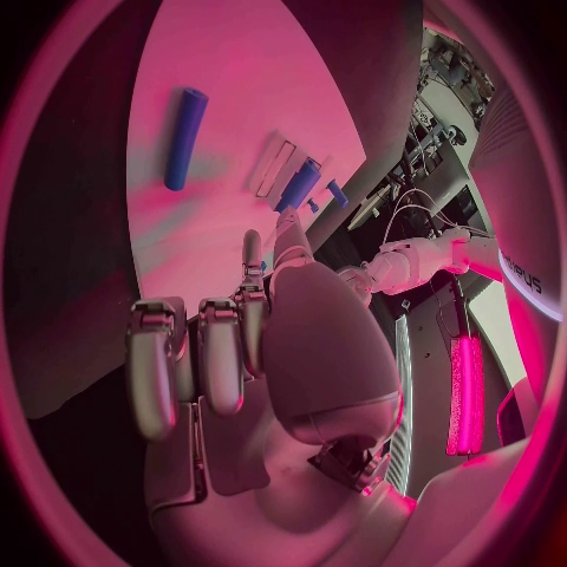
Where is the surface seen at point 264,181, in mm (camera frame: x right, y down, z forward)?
(-14, -77, 140)

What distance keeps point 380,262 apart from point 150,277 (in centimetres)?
44.6

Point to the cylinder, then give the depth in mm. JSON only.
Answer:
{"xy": [182, 136], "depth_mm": 61}

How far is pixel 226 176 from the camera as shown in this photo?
0.120m

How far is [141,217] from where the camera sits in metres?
0.088

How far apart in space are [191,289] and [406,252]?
0.491 m

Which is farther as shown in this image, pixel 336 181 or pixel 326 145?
pixel 336 181

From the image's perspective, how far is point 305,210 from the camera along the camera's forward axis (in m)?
0.280

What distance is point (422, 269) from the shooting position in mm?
316

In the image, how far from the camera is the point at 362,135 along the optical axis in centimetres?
19.6

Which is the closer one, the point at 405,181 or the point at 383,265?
the point at 383,265

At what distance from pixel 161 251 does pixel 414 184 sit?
0.992m

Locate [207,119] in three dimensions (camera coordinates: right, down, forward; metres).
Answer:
(-0.044, -0.081, 0.073)

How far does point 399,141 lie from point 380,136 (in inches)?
7.52

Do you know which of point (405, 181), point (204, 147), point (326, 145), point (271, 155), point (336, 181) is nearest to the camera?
point (204, 147)

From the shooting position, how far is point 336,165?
0.729 ft

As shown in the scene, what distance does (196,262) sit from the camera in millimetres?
185

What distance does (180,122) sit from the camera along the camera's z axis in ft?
0.184
